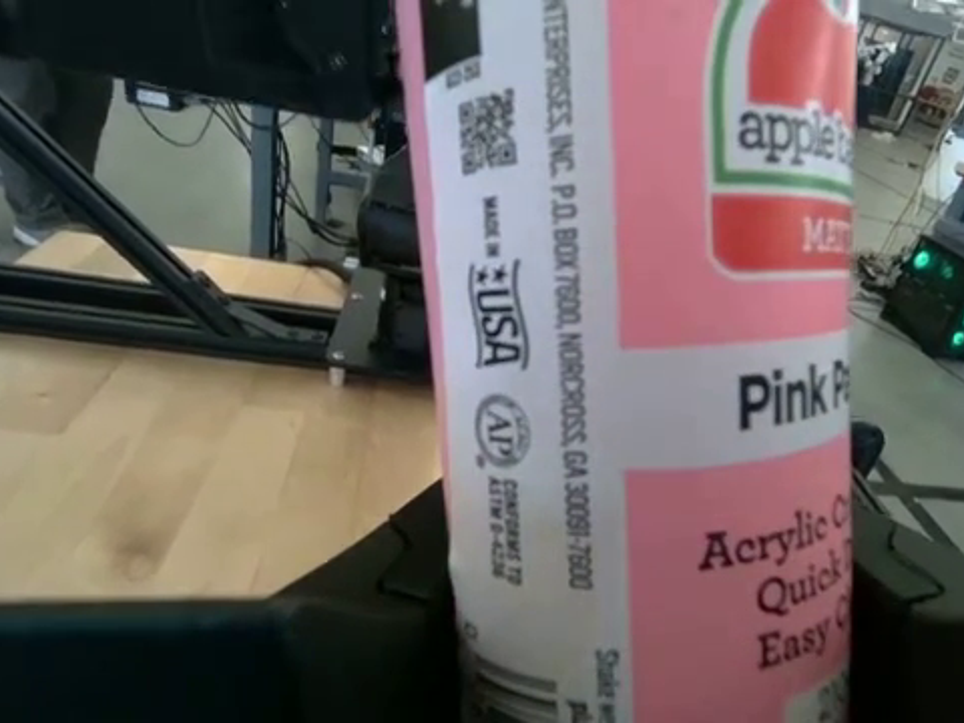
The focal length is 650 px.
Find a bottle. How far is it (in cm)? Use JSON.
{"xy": [637, 193], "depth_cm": 5.2}
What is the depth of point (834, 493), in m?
0.061
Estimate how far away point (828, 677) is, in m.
0.061
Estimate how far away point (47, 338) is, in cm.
49.0
